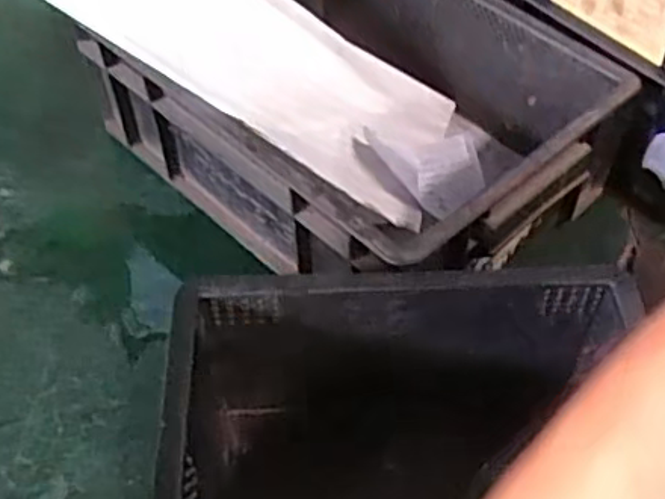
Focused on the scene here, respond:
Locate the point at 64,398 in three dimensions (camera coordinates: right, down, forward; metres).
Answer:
(-0.165, 0.093, 0.552)

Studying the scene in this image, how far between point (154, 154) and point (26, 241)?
11.3 cm

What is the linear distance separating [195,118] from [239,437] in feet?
0.675

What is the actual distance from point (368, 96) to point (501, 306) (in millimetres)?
285

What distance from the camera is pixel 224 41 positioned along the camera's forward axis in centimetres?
63.8

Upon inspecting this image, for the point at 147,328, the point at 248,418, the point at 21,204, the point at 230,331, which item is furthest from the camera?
the point at 21,204

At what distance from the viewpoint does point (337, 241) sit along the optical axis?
0.505 meters

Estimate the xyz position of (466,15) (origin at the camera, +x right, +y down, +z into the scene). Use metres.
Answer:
(0.104, -0.180, 0.647)

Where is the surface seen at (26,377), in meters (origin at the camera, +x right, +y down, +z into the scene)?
(-0.192, 0.082, 0.565)

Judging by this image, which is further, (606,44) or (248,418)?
(606,44)

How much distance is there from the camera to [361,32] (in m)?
0.702

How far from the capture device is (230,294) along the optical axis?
17.66 inches

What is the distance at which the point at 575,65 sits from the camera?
59.7cm

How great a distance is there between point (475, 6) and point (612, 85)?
12.6 cm

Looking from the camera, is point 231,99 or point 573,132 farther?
point 231,99

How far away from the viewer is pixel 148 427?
536 mm

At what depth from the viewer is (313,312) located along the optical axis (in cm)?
46.0

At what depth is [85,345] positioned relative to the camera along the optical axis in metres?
0.577

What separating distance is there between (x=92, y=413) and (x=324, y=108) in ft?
0.914

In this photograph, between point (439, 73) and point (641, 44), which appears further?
point (439, 73)

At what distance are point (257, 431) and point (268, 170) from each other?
0.519 ft

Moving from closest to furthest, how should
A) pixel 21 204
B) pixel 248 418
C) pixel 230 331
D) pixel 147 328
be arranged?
pixel 230 331, pixel 248 418, pixel 147 328, pixel 21 204

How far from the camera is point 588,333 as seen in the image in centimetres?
48.2
